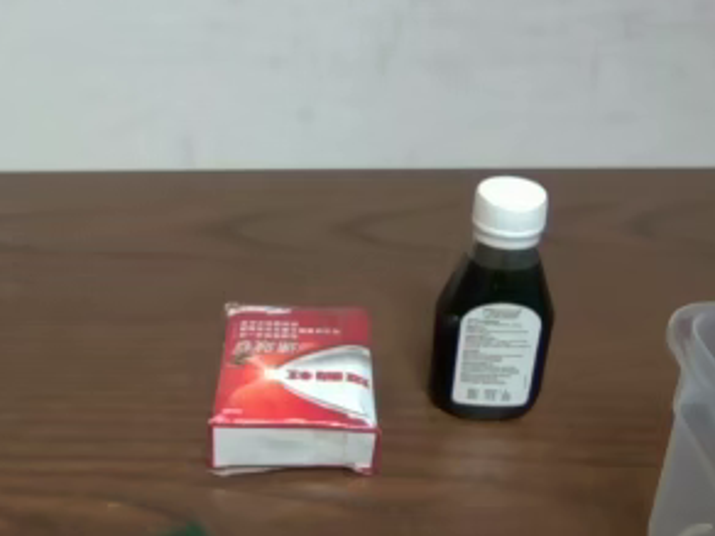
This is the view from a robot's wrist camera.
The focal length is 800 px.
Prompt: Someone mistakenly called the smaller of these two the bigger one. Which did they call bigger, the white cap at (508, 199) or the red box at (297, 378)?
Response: The white cap

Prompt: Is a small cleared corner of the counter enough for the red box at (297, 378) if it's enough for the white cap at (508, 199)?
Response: No

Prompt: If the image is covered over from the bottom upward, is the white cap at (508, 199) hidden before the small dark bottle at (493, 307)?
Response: No

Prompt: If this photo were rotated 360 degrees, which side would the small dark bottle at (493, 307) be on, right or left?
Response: Right

